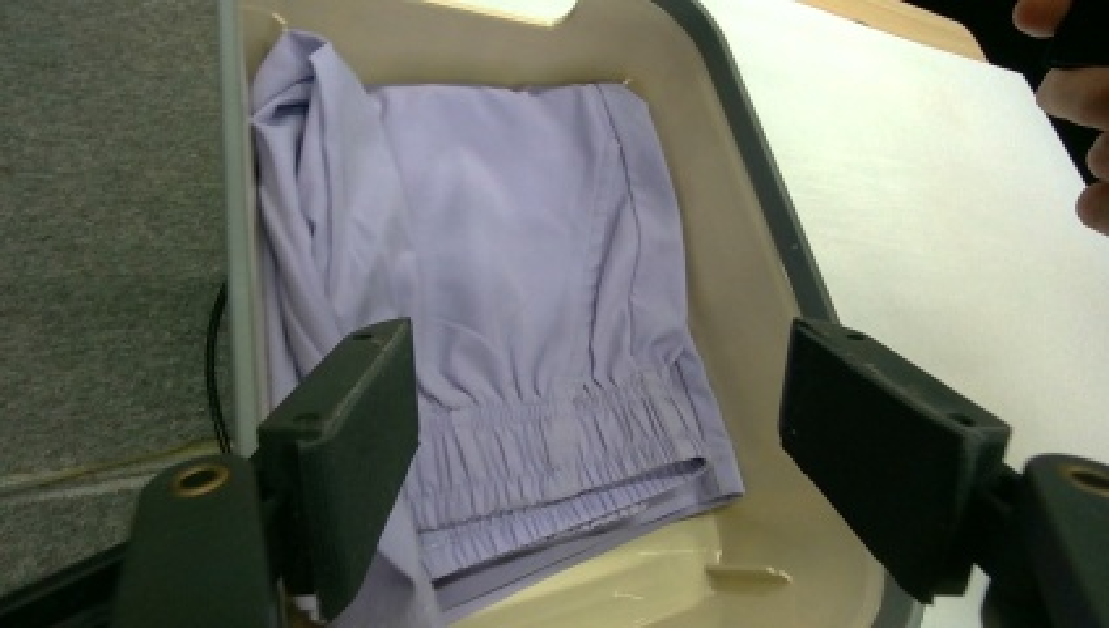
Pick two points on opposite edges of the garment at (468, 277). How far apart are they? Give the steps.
True size ≈ 21.2 cm
Endpoints: (424, 84), (537, 576)
Size in pixels = √((537 − 424)² + (576 − 84)²) = 505 px
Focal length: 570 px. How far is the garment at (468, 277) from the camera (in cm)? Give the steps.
Depth = focal length × true size ÷ size in pixels = 570 × 21.2 ÷ 505 = 23.9 cm
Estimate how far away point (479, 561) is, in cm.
18.8
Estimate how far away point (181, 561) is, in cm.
5.1
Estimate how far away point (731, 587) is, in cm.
23.5
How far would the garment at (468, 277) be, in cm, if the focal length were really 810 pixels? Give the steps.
Depth = focal length × true size ÷ size in pixels = 810 × 21.2 ÷ 505 = 34.0 cm
